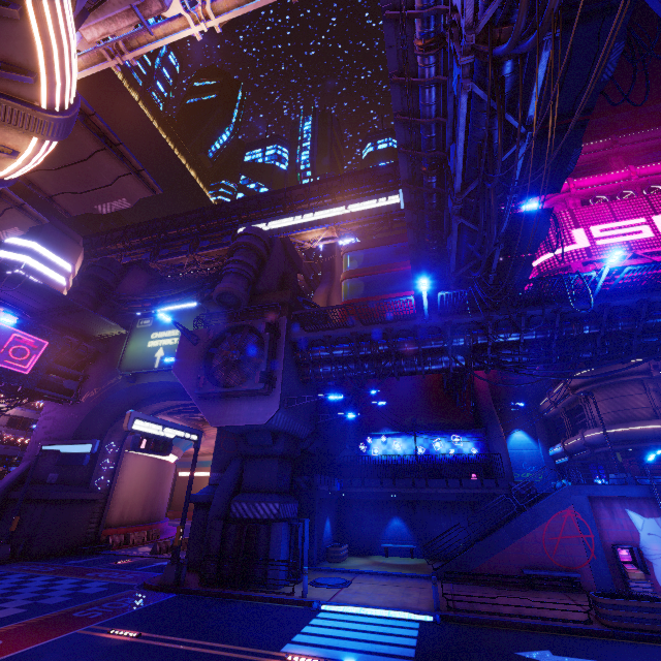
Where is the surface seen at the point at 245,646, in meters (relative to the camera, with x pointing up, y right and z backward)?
(-9.52, -2.57, -9.98)

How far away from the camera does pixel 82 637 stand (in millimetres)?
10359

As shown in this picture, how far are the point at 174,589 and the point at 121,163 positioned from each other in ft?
59.0

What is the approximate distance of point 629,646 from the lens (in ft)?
34.2

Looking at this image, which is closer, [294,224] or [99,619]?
[99,619]

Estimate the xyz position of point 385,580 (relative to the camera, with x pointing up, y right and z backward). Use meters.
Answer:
(-13.17, 2.90, -17.38)

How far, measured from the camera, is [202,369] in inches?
720

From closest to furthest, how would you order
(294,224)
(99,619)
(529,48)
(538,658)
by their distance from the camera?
(529,48)
(538,658)
(99,619)
(294,224)

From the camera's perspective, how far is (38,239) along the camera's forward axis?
48.1 m

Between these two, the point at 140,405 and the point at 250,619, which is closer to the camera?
the point at 250,619

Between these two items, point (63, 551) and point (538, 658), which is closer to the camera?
point (538, 658)

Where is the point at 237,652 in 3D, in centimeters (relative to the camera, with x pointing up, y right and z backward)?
(-931, -270, -956)

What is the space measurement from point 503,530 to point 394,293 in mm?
28899

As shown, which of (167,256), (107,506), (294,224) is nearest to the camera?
(107,506)

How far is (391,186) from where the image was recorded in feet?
160

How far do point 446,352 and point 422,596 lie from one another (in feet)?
37.7

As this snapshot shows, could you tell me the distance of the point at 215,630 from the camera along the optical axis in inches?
437

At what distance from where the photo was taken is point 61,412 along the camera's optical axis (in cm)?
2794

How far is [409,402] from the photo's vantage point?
3572cm

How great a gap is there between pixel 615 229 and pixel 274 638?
36.6 meters

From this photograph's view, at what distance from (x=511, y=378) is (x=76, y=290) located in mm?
46102

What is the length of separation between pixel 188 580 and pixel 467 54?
23.9 metres

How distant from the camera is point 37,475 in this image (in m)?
25.7
